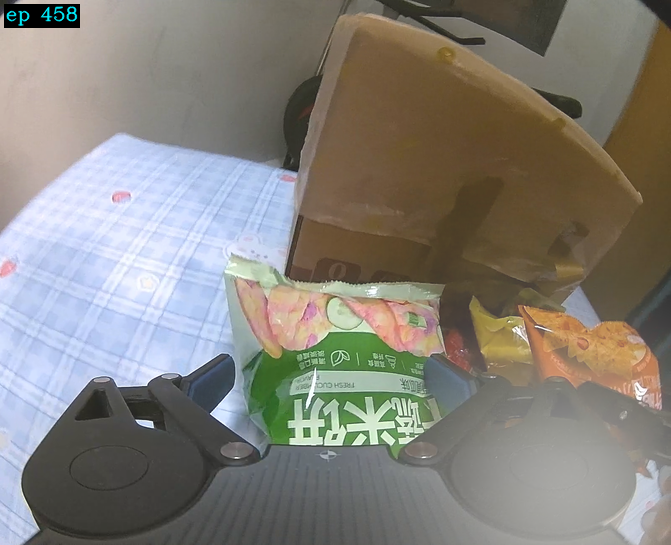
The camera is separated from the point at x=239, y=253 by 28 cm.
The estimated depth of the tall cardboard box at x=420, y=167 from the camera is 18 cm.
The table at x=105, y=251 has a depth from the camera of 23 cm.
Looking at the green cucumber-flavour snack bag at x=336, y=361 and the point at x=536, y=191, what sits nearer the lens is the green cucumber-flavour snack bag at x=336, y=361.
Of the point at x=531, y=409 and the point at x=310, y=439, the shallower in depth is the point at x=531, y=409.
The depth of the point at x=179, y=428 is 7 cm.
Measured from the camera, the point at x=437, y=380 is 12 cm away.
